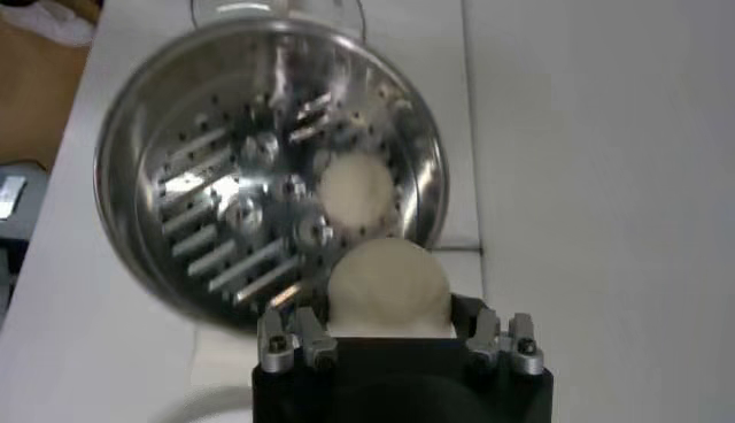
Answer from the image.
[request] Find the perforated tray. Give the pixel, then the depth in cm.
[reply] (231, 217), 36.0 cm
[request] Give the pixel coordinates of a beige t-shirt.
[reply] not visible
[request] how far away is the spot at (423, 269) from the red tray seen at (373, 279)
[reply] no red tray in this image
